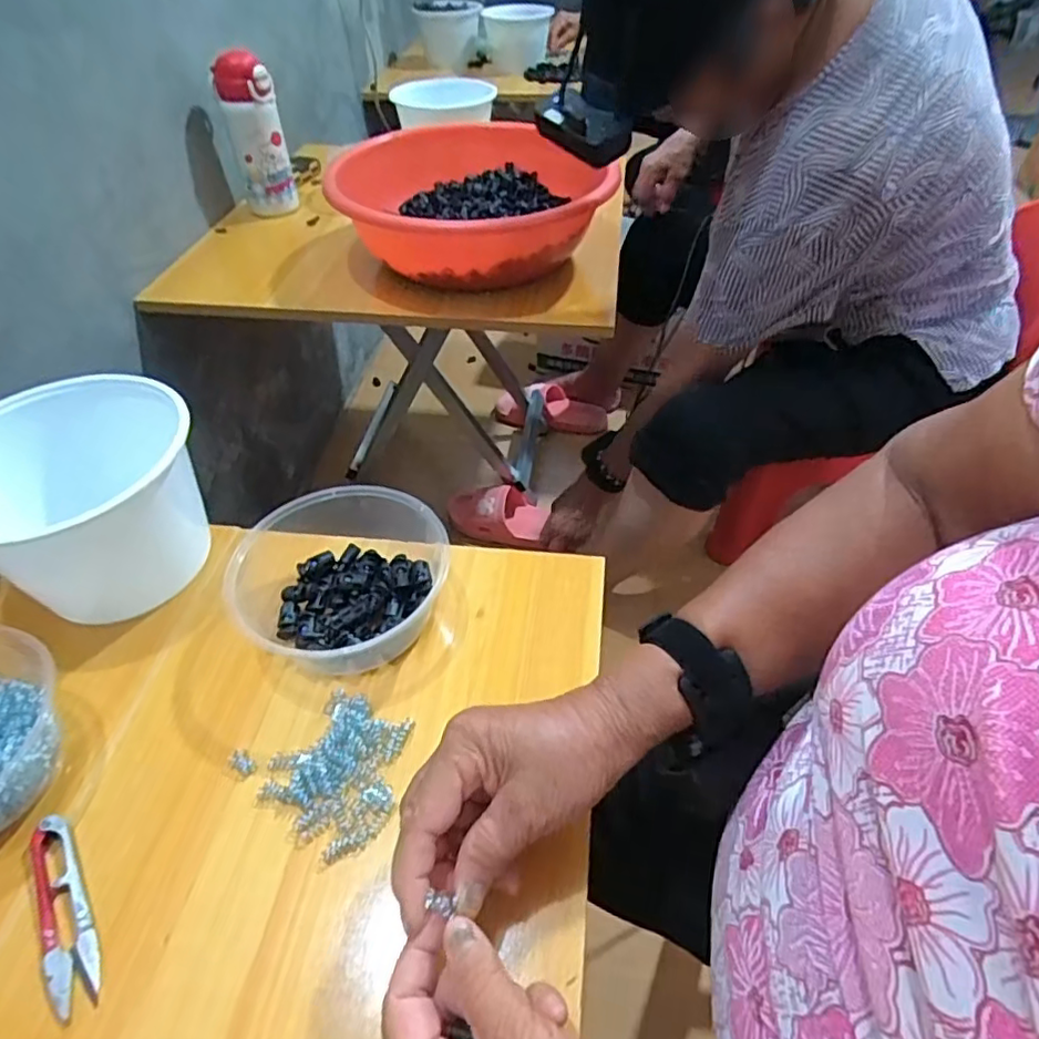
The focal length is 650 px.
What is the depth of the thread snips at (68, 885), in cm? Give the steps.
Opposite edges: (46, 816), (68, 1022)
Real span: about 10.8 cm
Apparent span = sqrt((68 - 46)^2 + (1022 - 816)^2) = 207 px
Distance = focal length * real span / apparent span = 650 * 10.8 / 207 = 33.9 cm
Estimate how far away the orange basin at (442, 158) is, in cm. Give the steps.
Opposite edges: (322, 186), (619, 186)
Real span: about 36.9 cm
Apparent span = 619 - 322 = 297 px
Distance = focal length * real span / apparent span = 650 * 36.9 / 297 = 80.8 cm
